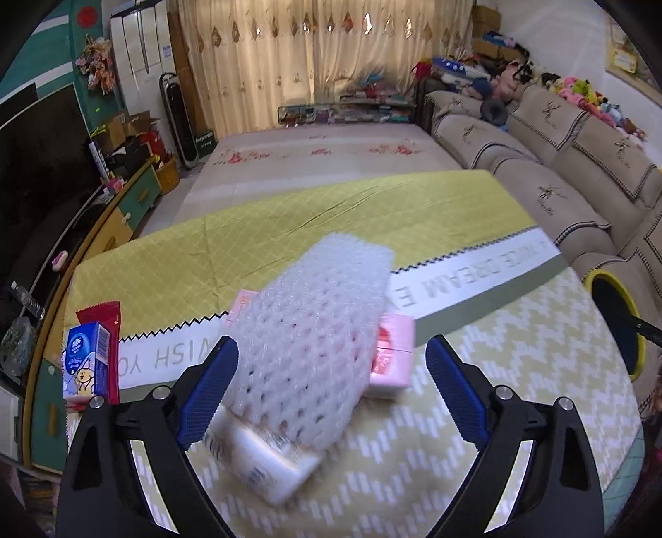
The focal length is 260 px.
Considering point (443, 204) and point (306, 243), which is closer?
point (306, 243)

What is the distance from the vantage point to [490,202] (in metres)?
0.275

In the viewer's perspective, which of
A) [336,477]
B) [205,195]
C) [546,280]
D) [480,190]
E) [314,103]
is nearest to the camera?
[336,477]

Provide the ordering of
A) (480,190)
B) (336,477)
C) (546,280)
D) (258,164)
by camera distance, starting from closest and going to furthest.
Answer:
(336,477) < (546,280) < (480,190) < (258,164)

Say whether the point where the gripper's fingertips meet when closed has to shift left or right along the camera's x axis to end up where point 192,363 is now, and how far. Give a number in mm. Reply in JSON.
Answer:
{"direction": "left", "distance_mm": 107}

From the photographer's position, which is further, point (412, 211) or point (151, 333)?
point (412, 211)

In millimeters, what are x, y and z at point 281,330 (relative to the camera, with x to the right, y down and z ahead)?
(-23, 28, 123)

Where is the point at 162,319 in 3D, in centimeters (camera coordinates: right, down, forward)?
(-15.0, 4.2, 19.2)

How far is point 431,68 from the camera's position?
1.591 metres

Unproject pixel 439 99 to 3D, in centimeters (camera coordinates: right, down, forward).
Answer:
(87.2, -136.7, 151.2)

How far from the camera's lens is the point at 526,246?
239mm

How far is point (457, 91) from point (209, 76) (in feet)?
7.444

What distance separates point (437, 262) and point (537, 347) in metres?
0.133

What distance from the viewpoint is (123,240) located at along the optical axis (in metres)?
1.160

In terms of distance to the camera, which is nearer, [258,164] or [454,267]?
[454,267]

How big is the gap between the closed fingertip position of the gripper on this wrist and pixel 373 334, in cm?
2.6

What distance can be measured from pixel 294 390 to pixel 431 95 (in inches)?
89.05

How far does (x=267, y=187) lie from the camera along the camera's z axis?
1.303 metres

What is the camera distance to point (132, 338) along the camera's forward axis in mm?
180

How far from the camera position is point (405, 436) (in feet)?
0.453

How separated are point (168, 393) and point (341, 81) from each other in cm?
283.4

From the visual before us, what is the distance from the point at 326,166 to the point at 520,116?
1.616 meters

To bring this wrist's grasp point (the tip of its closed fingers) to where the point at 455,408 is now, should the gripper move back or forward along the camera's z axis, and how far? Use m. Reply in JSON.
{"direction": "back", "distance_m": 0.056}

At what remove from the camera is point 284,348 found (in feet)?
0.380

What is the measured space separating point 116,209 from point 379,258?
164.4 centimetres

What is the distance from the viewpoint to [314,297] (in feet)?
0.460

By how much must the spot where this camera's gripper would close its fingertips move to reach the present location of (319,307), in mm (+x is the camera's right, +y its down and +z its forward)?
(-4, -16, 5)
